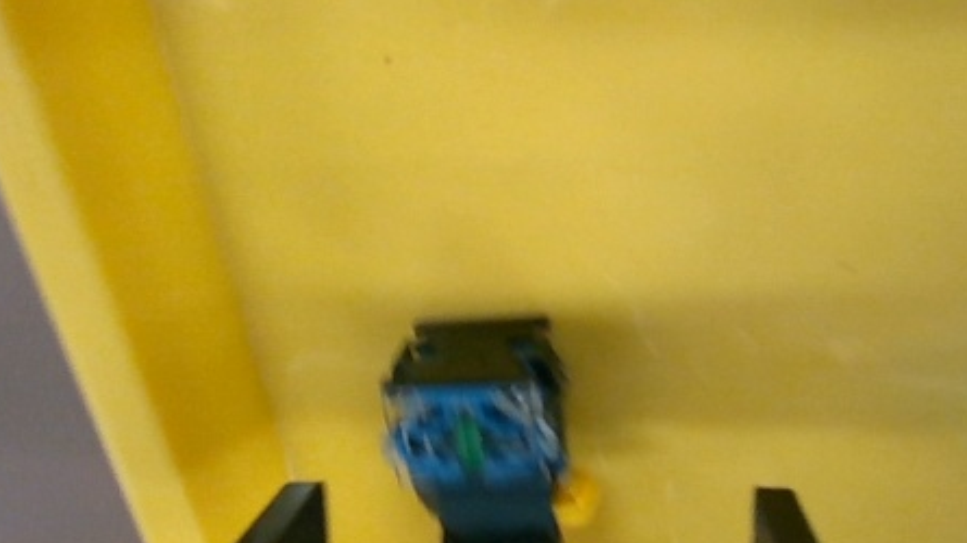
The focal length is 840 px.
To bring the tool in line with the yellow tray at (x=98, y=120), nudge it left.
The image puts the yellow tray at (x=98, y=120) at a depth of 16.2cm.
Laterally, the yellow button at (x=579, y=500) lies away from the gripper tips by 0.5cm to the right.
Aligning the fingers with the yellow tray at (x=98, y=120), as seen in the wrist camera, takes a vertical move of 7.7cm up.
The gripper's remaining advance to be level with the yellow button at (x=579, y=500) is 4.6cm.
